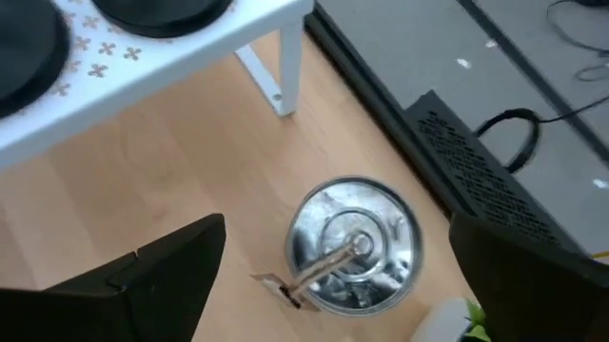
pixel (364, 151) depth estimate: 0.272 meters
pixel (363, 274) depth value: 0.161 meters
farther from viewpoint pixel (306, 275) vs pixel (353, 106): Pixel (353, 106)
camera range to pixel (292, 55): 0.190 meters
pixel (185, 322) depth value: 0.081 meters
